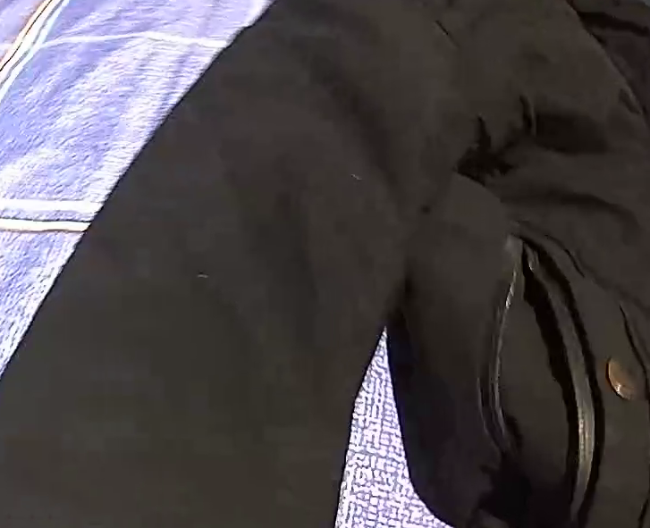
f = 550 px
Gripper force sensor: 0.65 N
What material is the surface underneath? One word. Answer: Fabric
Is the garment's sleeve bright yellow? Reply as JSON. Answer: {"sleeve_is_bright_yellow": false, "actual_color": "black"}
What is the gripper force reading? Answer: The gripper force sensor reads 0.65 N.
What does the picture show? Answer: A dark garment with a sleeve, a zipper and a round button or snap lies spread out on bluish-purple patterned fabric.
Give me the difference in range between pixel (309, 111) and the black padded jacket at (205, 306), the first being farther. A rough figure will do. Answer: The gap is 41 mm.
